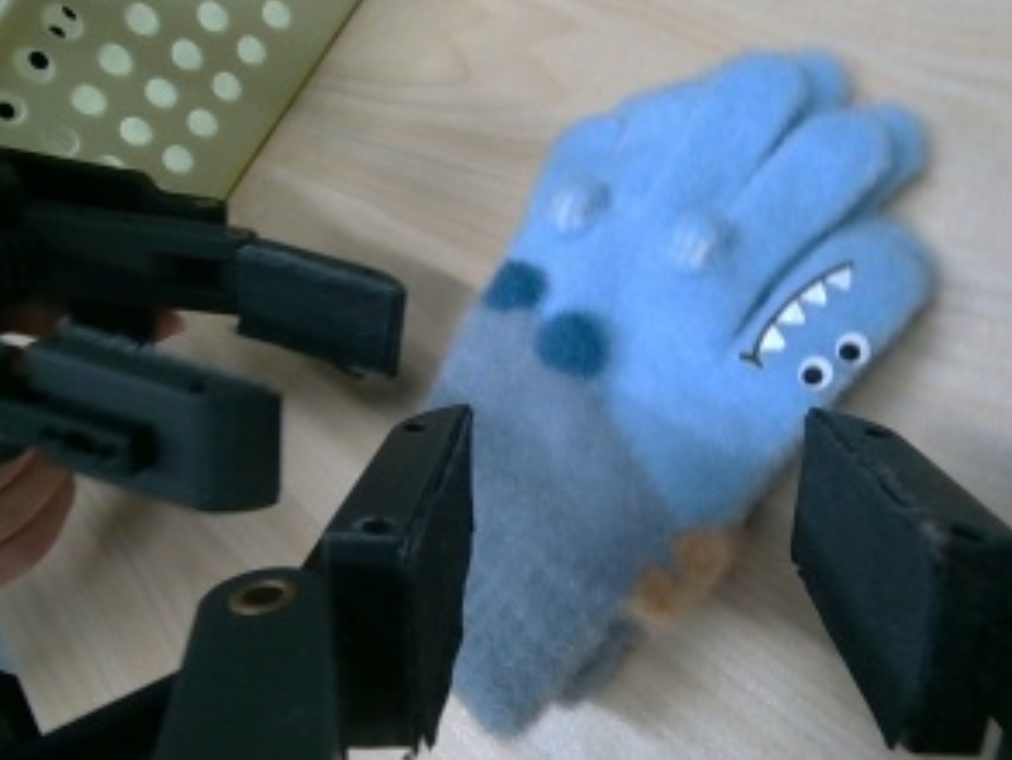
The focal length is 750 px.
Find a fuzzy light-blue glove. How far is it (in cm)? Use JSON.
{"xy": [706, 288], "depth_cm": 14.5}
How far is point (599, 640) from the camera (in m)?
0.131
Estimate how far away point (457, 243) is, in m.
0.205
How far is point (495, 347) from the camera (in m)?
0.151
